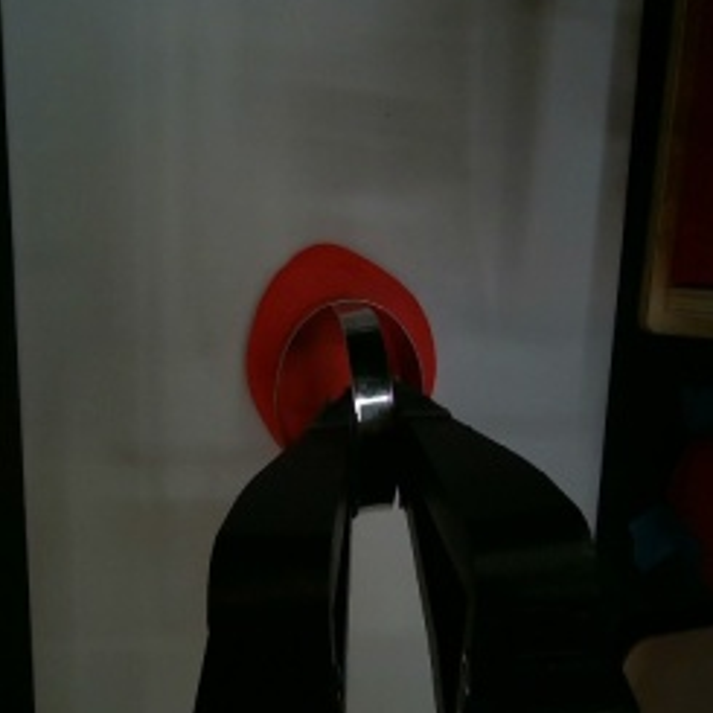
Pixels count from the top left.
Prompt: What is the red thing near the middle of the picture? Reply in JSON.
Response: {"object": "flat red dough-like piece"}

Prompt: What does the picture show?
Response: A black gripper holds a round metal cutter by its handle over a flat red piece of what looks like dough on a pale board.

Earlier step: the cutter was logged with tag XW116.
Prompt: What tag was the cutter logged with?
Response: The cutter was logged with tag XW116.

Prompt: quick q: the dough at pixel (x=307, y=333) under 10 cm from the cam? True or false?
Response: false

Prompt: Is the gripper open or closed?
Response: The gripper is closed on a metal handle.

